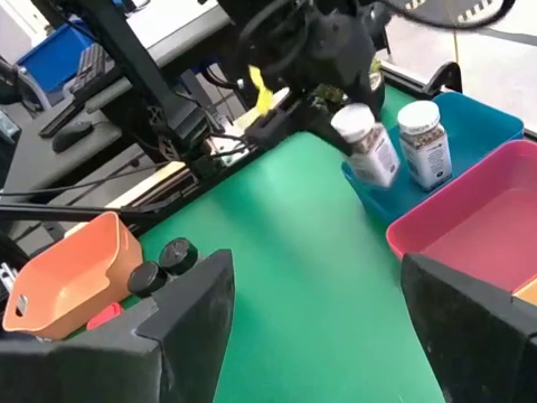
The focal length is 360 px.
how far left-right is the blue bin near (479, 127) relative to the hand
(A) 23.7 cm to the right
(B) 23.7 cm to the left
A
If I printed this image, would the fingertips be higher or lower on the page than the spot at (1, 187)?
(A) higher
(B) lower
B
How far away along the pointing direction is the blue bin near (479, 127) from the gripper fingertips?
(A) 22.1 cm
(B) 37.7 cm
B
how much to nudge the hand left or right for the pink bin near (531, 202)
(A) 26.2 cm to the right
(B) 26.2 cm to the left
A
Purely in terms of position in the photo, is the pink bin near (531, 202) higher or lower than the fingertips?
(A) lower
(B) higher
B
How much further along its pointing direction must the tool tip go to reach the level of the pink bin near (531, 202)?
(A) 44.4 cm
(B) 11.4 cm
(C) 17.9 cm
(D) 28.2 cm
D
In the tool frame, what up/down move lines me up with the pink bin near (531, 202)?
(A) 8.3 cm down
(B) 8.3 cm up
A
